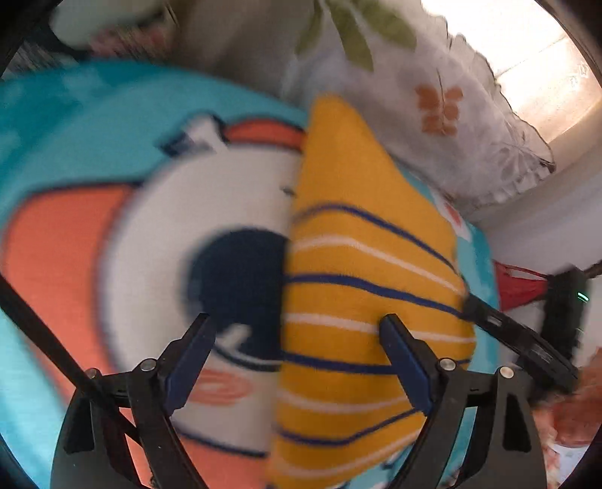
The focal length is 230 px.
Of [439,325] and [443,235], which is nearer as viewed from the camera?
[439,325]

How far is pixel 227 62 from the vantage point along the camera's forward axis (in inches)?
7.82

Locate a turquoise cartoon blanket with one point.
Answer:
[68,124]

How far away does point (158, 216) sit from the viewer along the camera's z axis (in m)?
0.121

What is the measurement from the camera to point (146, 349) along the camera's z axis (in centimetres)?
9.6

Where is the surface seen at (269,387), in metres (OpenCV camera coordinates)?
(-0.018, 0.083, 0.125)

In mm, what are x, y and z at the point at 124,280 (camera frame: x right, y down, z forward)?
(-96, 15, 101)

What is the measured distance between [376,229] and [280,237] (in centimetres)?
6.5

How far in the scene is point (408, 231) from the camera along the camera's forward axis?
146 mm

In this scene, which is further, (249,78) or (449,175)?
(449,175)

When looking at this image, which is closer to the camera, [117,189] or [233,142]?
[117,189]

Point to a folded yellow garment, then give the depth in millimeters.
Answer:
(361,301), 111 millimeters

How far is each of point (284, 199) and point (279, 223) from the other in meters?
0.022

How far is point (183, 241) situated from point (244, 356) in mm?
77

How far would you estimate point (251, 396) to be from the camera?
0.117 meters

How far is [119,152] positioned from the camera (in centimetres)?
11.6

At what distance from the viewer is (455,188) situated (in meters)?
0.319

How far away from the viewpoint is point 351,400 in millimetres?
97

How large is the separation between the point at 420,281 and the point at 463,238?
30.2 centimetres
